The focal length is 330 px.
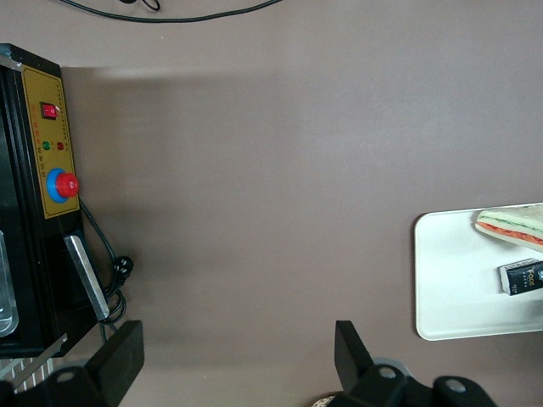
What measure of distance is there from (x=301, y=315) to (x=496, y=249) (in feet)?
1.248

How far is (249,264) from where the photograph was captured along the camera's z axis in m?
0.595

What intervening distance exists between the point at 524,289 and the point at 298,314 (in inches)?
16.09

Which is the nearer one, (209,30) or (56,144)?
(56,144)

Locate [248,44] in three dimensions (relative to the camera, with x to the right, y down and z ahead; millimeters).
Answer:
(-42, -268, 537)

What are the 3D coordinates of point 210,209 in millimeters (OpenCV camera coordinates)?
(-110, 2, 575)

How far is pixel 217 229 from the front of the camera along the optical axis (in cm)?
58.1

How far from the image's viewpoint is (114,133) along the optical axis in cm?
54.7

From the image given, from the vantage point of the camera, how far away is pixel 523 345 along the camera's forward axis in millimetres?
638

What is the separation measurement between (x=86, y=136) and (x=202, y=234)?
25.0cm

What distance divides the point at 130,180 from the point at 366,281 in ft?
1.498

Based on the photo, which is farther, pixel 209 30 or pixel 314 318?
pixel 314 318

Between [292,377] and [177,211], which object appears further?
[292,377]

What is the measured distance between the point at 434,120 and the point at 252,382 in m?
0.588

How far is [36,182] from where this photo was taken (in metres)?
0.434

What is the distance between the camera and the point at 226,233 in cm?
58.4

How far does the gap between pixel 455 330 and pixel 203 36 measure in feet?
2.286

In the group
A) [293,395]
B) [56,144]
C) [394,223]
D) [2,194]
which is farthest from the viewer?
[293,395]

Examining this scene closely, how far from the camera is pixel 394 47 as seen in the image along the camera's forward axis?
54.5 centimetres

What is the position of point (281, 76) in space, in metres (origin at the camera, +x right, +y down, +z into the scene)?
(0.012, -0.218, 0.546)

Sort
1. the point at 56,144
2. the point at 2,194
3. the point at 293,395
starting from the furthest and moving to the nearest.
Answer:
the point at 293,395
the point at 56,144
the point at 2,194

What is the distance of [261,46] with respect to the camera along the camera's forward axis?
0.538 m

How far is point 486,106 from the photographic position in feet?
1.858
